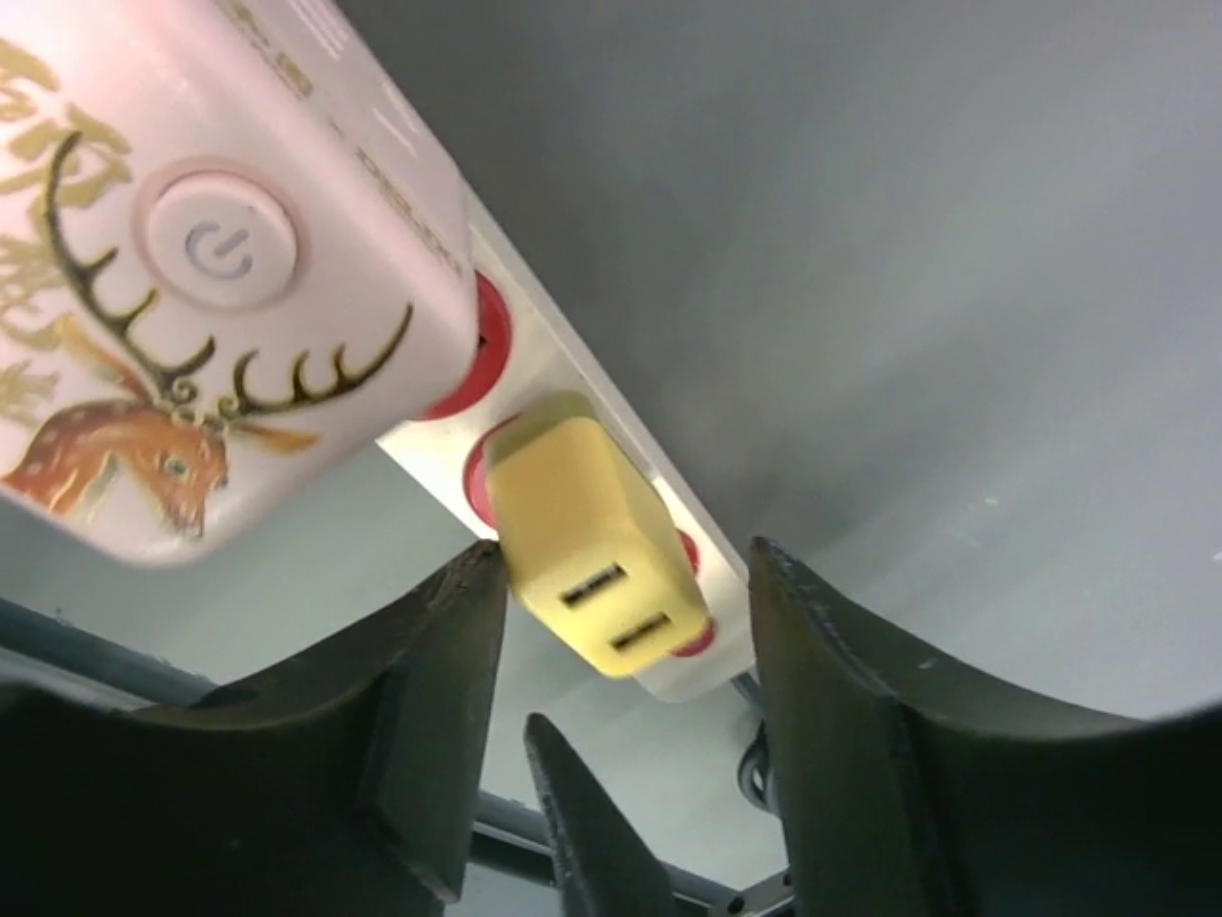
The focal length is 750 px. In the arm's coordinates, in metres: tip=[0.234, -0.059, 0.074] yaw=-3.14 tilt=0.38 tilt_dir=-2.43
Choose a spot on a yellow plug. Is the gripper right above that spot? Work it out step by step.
Yellow plug: at (583, 545)
Going straight down, the gripper lands at: (625, 555)
Error right in the picture ≈ -0.011 m
Error up in the picture ≈ 0.015 m
Picture right, in the arm's axes = (cos(yaw), sin(yaw)) = (cos(-3.14), sin(-3.14)) = (-1.000, -0.002)
Picture up, in the arm's axes = (-sin(yaw), cos(yaw)) = (0.002, -1.000)
Move = error right × picture right + error up × picture up = -0.011 × (-1.000, -0.002) + 0.015 × (0.002, -1.000) = (0.011, -0.015) m
New position = tip + move = (0.234, -0.059) + (0.011, -0.015) = (0.245, -0.074) m
Length of the move = √(0.011² + (-0.015)²) = 0.019 m
Lined up (within 0.02 m)? 0.019 < 0.02, so yes
